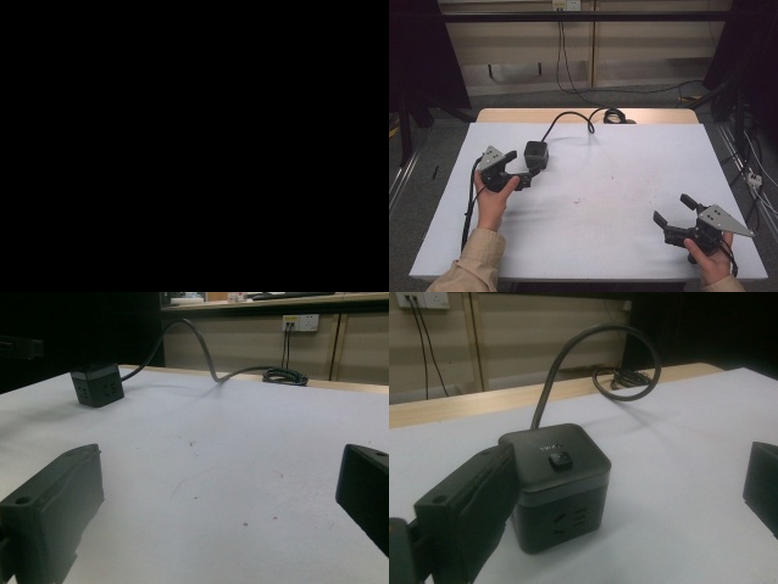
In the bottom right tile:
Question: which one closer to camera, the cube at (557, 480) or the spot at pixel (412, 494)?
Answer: The cube at (557, 480).

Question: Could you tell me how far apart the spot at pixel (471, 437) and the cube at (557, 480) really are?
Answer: 16.0 cm.

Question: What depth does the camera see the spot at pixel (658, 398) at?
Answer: 38.4 cm.

